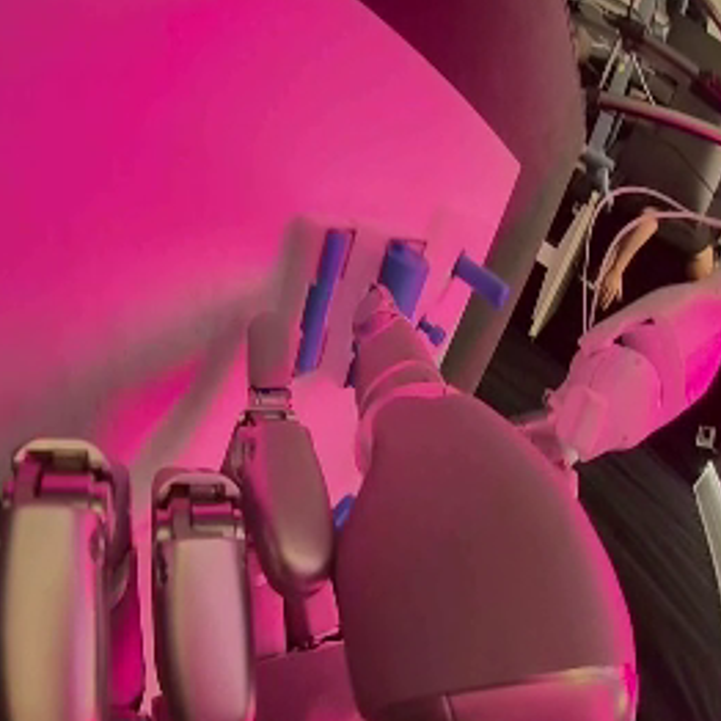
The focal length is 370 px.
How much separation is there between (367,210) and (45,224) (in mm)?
128

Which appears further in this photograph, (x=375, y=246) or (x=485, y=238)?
(x=485, y=238)

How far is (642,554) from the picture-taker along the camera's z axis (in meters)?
1.356

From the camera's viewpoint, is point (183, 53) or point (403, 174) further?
point (403, 174)

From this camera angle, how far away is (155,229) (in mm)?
91

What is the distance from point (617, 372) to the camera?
0.333m

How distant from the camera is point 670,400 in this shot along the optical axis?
32.3cm

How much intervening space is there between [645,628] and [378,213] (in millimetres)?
1675

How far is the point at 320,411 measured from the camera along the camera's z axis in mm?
219

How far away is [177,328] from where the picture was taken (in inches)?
4.36

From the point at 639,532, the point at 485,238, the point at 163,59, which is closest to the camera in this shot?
the point at 163,59

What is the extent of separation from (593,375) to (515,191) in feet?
0.570

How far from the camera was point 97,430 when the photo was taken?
0.319 ft

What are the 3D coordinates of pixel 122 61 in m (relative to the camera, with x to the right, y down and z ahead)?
(-0.053, -0.057, 0.066)

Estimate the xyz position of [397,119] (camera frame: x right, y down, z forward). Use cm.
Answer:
(1.7, -8.7, 15.6)

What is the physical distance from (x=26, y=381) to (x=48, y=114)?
5.3cm

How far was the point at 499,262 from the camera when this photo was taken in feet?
1.414

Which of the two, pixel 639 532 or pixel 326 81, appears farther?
pixel 639 532

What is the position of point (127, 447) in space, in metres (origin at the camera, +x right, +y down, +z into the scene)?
(-0.079, 0.022, 0.110)

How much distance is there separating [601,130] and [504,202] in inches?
46.26

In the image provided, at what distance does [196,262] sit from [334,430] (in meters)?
0.155

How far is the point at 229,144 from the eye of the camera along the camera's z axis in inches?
3.91

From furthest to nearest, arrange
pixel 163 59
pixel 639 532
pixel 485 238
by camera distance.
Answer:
pixel 639 532
pixel 485 238
pixel 163 59
